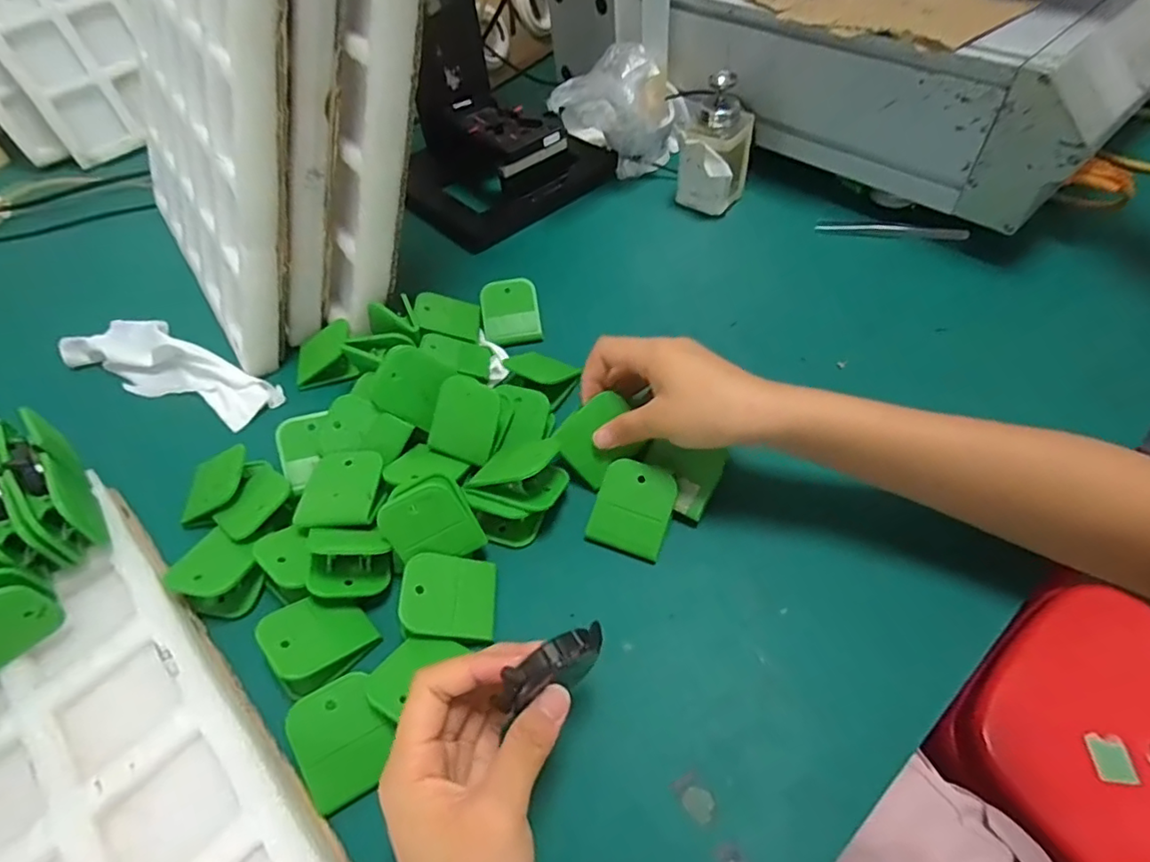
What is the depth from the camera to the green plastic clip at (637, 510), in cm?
36.8
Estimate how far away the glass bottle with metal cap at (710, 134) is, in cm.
55.1
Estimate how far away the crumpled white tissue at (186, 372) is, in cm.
48.6
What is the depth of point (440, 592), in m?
0.339
